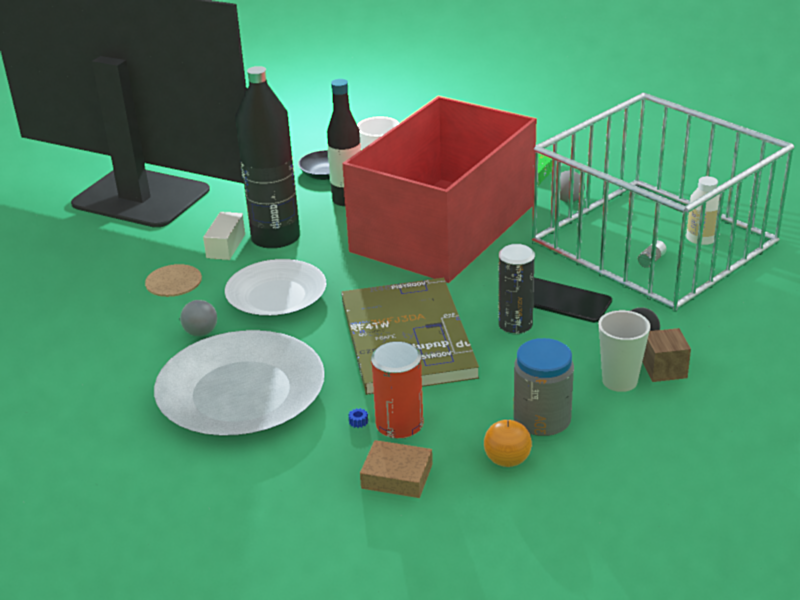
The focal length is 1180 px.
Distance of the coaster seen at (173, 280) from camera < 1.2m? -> No
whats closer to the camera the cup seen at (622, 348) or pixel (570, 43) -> cup seen at (622, 348)
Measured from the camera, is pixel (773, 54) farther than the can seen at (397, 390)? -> Yes
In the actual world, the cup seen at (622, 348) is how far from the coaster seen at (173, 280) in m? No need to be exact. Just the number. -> 0.8
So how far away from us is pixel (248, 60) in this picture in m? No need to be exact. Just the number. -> 2.8
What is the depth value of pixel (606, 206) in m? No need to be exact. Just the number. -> 1.9
